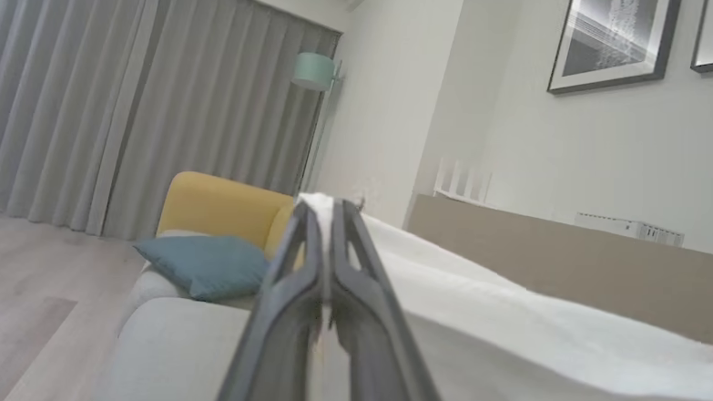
**From the camera, how far is point (197, 75)?**
10.9 ft

**Can you tell if point (129, 376) is closer to the camera than point (96, 167)? Return a boolean.**
true

**Depth reading at point (109, 145)?**
10.3 ft

**Depth of point (72, 364) from the viewer?**
4.8 ft

**Which is the far one, point (359, 299) or point (331, 170)?**
point (331, 170)

